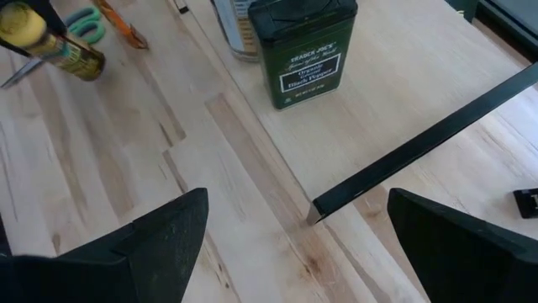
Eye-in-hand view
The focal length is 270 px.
Along the tool's pointing axis, how far past the tip is the dark tin at pixel (x=307, y=54)? No need to be exact. Reply in plain English.

0.08 m forward.

What's the vertical misalignment between the gripper heading and the dark tin at pixel (x=307, y=54), seen in the wrist cam? No need to be exact. Reply in plain English.

Go 0.05 m up.

